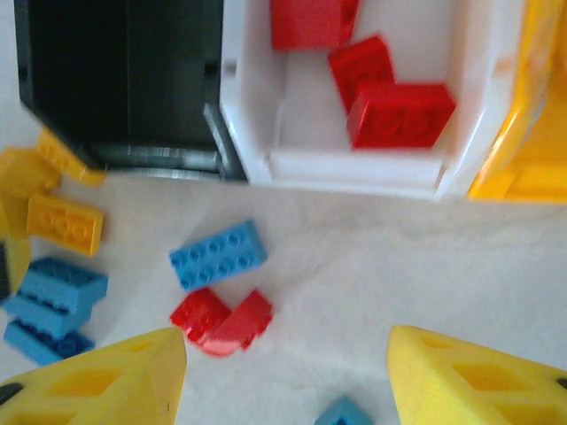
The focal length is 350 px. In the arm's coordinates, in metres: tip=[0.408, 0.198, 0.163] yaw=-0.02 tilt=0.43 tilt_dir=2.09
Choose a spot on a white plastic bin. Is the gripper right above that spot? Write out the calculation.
White plastic bin: at (354, 167)
Spot straight below the gripper: (333, 244)
Error right in the image ≈ 0.016 m
Error up in the image ≈ 0.049 m
Image right, in the arm's axes = (cos(yaw), sin(yaw)) = (cos(-0.02), sin(-0.02)) = (1.000, -0.020)
Image up, in the arm's axes = (-sin(yaw), cos(yaw)) = (0.020, 1.000)
Move = error right × image right + error up × image up = 0.016 × (1.000, -0.020) + 0.049 × (0.020, 1.000) = (0.017, 0.049) m
Target = tip + move = (0.408, 0.198) + (0.017, 0.049) = (0.425, 0.247) m
Distance to move = √(0.017² + 0.049²) = 0.052 m
Lined up (within 0.02 m)? 0.052 ≥ 0.02, so no
